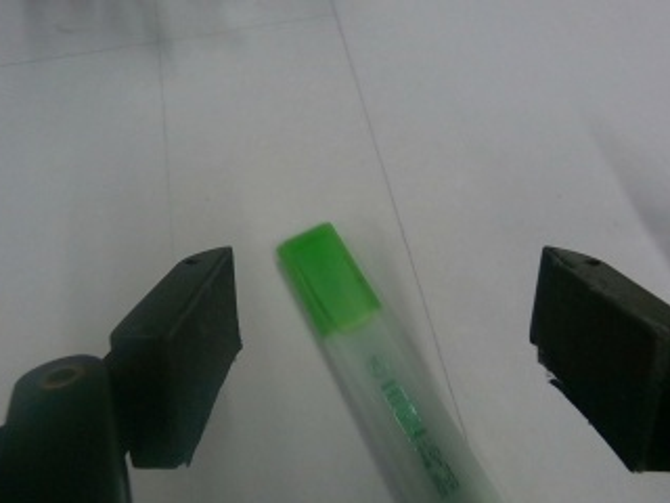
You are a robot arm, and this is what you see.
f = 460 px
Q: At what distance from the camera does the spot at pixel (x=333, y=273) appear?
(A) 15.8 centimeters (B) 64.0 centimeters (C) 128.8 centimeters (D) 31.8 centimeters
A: (A)
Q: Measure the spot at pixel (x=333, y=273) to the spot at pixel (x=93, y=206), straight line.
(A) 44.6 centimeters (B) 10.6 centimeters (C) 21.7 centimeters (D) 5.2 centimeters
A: (B)
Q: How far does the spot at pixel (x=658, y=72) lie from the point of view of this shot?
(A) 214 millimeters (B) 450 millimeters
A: (A)
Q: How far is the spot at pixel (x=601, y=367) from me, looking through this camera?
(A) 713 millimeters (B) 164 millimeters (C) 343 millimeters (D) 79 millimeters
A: (D)
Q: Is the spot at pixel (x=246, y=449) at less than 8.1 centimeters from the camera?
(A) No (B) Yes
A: (A)
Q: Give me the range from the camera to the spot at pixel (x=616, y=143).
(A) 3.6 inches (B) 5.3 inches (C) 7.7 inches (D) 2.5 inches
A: (C)
